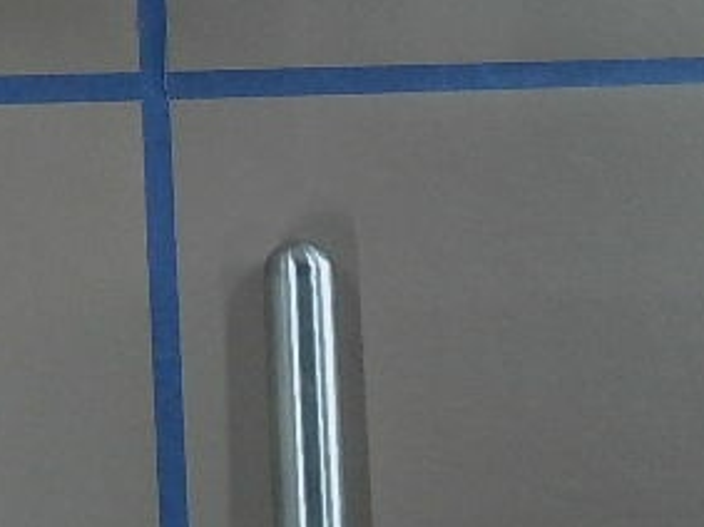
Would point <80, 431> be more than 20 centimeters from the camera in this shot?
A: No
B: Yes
B
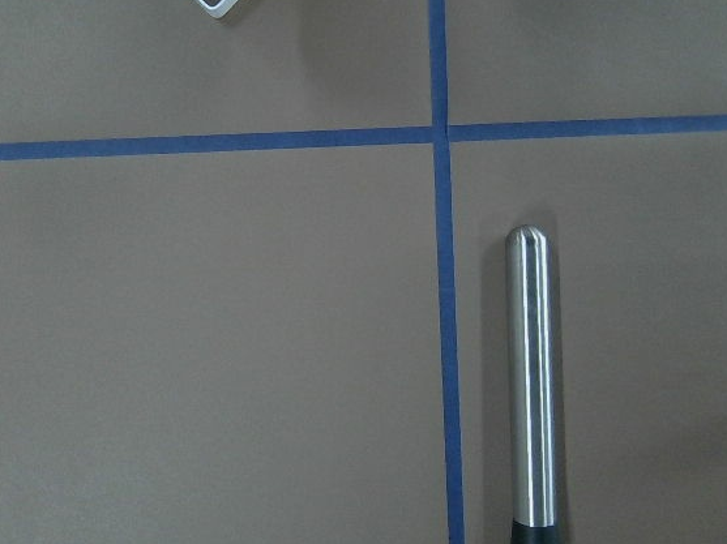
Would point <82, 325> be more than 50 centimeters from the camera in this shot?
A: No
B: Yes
A
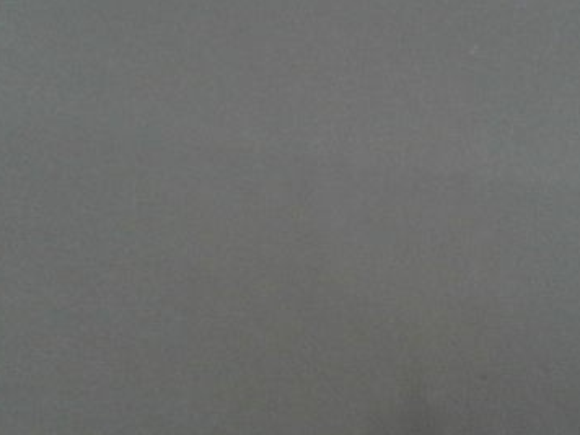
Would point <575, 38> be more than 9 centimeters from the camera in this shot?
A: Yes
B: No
A
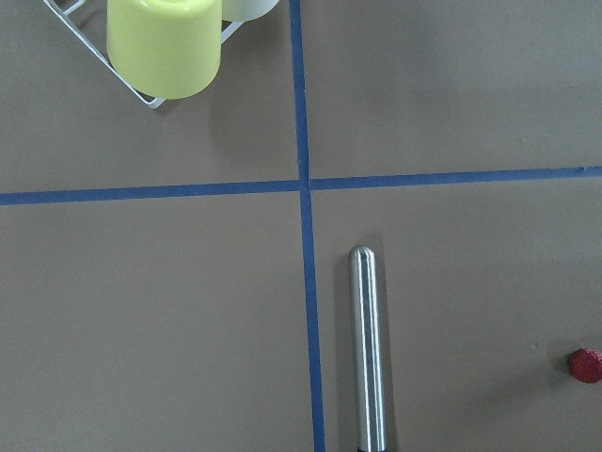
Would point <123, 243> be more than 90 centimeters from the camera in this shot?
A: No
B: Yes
A
